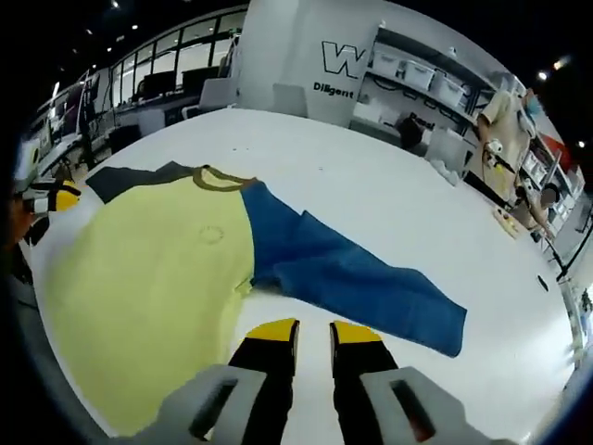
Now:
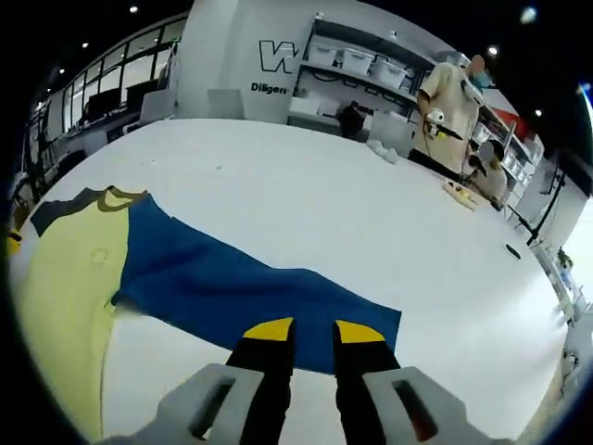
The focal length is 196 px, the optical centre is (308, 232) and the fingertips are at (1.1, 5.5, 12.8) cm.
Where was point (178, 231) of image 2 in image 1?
[310, 224]
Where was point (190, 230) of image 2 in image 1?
[320, 224]
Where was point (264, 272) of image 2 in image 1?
[384, 268]
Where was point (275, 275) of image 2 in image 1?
[392, 272]
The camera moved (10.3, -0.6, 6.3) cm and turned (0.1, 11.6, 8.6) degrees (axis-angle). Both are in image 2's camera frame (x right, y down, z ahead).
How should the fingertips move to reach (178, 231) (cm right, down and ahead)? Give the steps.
Match in image 1: (310, 224)
Lens distortion: too large to triangulate
Depth by eye ≈ 20.5 cm
Right of the camera ≈ -16.1 cm
Down from the camera ≈ -0.2 cm
Offset = (right, down, depth) - fingertips = (-16.1, -0.2, 20.5) - (1.1, 5.5, 12.8) = (-17.2, -5.7, 7.7) cm
Between the fingers? no
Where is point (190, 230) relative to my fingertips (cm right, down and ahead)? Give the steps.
Match in image 1: (320, 224)
Lens distortion: too large to triangulate
Depth by eye ≈ 21.2 cm
Right of the camera ≈ -14.6 cm
Down from the camera ≈ -0.3 cm
Offset = (right, down, depth) - fingertips = (-14.6, -0.3, 21.2) - (1.1, 5.5, 12.8) = (-15.7, -5.8, 8.4) cm
Between the fingers? no
